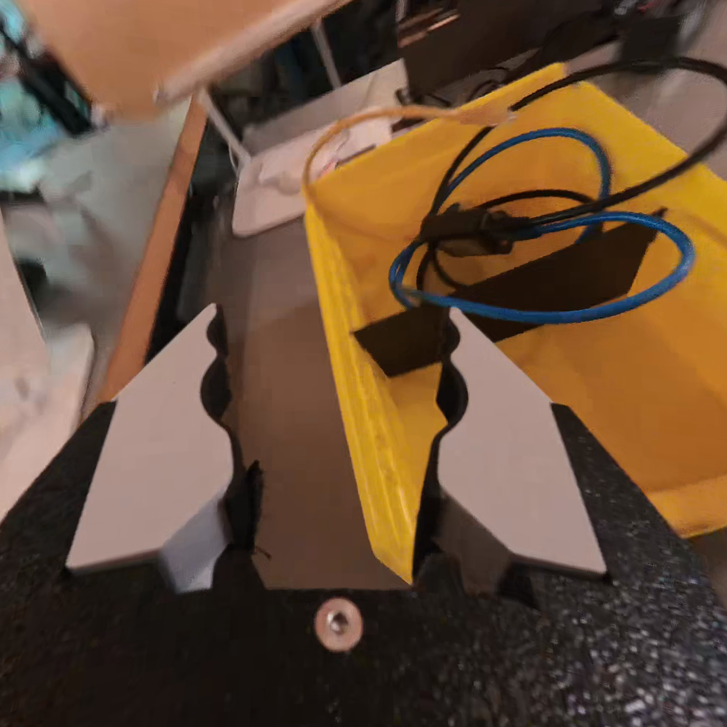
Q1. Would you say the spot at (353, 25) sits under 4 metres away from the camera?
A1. yes

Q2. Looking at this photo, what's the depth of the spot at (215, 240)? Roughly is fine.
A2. 0.52 metres

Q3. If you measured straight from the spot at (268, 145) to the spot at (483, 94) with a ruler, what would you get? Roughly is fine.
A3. 0.31 metres

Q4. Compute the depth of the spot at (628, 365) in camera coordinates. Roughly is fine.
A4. 0.28 metres

